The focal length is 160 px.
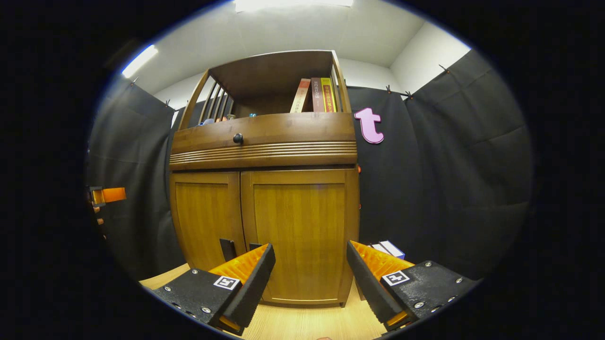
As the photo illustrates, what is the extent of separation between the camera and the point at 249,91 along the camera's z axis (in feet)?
2.41

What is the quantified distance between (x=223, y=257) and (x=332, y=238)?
1.076ft

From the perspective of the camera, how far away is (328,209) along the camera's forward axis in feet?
1.12

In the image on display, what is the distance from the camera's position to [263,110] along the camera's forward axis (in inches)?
31.26

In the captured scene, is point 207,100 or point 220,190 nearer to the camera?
point 220,190

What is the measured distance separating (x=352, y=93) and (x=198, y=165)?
1.14m

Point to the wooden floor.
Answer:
(302,321)

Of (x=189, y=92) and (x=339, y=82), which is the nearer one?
(x=339, y=82)

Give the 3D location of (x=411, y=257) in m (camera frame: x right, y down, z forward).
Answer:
(0.764, 0.679, 0.716)

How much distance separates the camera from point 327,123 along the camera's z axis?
35.9 cm

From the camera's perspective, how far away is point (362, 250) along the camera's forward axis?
112mm

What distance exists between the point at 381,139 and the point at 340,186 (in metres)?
0.76

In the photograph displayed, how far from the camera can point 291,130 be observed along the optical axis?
0.36 m

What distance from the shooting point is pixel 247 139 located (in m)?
0.36

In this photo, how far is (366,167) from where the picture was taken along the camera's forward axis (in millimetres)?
884

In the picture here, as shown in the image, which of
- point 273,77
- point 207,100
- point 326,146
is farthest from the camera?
point 273,77

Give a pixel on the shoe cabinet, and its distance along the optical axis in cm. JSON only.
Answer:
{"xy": [264, 189], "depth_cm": 35.3}

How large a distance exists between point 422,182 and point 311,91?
936 millimetres

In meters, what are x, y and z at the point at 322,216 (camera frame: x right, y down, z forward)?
(0.042, 0.116, 0.340)
